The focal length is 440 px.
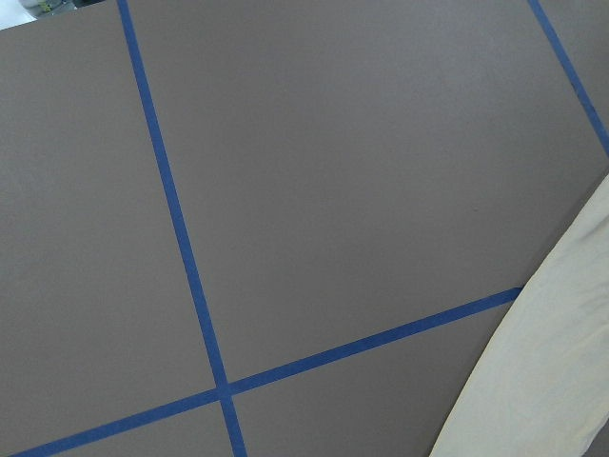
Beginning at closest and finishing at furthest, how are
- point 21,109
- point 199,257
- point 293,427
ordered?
point 293,427 < point 199,257 < point 21,109

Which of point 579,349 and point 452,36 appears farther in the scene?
point 452,36

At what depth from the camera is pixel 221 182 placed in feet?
1.330

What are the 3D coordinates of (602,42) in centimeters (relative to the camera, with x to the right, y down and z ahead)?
(29.8, -18.9, 43.9)

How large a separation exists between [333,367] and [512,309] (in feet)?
0.523

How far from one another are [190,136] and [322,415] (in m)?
0.273

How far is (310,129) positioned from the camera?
0.417 metres

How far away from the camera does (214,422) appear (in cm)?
36.0

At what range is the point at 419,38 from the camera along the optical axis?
0.439 meters

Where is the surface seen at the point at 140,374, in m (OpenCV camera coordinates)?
(-0.137, 0.119, 0.368)

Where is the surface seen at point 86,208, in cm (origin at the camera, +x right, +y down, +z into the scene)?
(-19.7, -2.0, 39.9)

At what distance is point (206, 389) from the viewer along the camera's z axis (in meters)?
0.365

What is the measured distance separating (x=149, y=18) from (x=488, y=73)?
340mm

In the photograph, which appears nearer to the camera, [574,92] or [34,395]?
[34,395]

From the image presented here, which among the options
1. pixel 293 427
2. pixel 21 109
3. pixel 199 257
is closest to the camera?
pixel 293 427

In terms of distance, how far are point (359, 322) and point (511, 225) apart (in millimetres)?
163

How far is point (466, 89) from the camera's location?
1.401ft

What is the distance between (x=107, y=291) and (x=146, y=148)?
135mm

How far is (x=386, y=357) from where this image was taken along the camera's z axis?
0.372 metres

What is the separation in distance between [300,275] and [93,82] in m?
0.274

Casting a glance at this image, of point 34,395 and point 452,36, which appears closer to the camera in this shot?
point 34,395

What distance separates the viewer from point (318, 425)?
0.360 meters

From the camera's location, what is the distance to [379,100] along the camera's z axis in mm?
424
